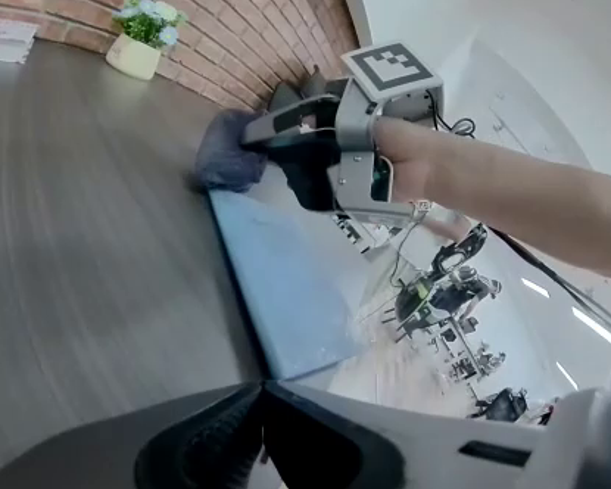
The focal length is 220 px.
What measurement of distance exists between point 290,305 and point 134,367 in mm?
130

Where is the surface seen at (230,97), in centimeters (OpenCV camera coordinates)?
(-26.7, -58.7, 77.6)

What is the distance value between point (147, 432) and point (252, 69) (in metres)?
1.022

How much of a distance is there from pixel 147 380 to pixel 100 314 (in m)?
0.039

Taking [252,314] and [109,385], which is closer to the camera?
[109,385]

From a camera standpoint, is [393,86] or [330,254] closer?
[393,86]

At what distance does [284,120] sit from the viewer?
0.641ft

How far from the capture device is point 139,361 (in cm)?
7.3

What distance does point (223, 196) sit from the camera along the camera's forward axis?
229 mm

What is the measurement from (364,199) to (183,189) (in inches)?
6.57

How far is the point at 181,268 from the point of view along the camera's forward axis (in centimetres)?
13.1

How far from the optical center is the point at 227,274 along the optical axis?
0.162 metres

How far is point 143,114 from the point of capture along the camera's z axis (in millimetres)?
253

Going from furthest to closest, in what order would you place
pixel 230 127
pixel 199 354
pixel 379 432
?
pixel 230 127 → pixel 199 354 → pixel 379 432

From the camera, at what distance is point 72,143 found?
120mm

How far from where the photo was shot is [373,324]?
270.5cm

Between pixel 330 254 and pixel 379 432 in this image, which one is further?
pixel 330 254

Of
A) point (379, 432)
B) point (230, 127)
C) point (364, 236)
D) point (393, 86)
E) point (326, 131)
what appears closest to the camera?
point (379, 432)

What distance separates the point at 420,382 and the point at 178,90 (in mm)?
3772

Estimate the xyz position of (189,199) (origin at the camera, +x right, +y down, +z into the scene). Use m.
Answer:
(-0.108, -0.046, 0.192)

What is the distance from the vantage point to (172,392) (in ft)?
0.247

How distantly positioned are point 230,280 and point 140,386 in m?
0.101

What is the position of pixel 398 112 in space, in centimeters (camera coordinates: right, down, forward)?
(8.1, -11.1, 17.8)
